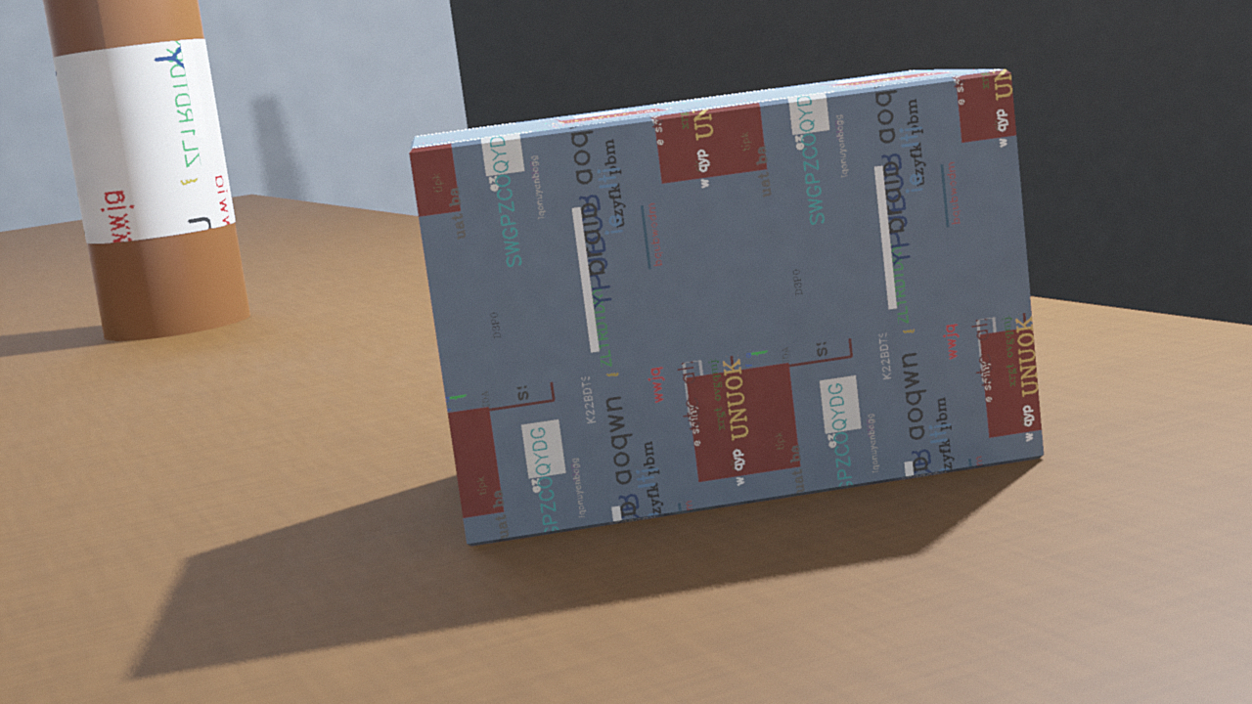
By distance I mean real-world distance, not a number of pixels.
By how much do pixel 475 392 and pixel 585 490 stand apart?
28 millimetres

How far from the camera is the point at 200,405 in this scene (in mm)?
522

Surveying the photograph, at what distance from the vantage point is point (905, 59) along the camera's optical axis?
97.6 centimetres

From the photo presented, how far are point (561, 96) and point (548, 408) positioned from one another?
1.171 m

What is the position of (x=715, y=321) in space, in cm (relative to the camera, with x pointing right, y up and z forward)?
(1.7, 0.6, 32.7)

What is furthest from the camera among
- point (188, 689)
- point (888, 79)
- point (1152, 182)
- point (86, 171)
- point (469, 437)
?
point (1152, 182)

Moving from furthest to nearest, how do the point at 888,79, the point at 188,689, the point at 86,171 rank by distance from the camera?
the point at 86,171
the point at 888,79
the point at 188,689

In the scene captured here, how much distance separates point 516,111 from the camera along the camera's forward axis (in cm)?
158.4

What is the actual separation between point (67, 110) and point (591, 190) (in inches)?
16.82

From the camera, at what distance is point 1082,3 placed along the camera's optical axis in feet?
2.710

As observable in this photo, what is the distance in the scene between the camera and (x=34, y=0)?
271.2 centimetres

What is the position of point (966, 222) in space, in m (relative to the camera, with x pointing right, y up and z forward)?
(0.065, 0.025, 0.329)

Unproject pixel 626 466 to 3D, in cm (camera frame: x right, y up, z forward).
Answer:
(0.0, -2.2, 32.9)

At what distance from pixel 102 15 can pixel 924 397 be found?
0.445m

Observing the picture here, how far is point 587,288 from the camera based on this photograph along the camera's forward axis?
323mm

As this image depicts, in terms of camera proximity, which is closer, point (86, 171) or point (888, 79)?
point (888, 79)

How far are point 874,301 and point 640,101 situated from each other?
1012 mm

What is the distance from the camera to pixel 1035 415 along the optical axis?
0.337m

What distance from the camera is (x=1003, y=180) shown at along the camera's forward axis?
0.329 metres

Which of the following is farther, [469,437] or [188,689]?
[469,437]

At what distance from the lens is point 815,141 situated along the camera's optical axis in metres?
0.323

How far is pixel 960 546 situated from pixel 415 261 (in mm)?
588

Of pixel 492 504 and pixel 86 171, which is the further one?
pixel 86 171
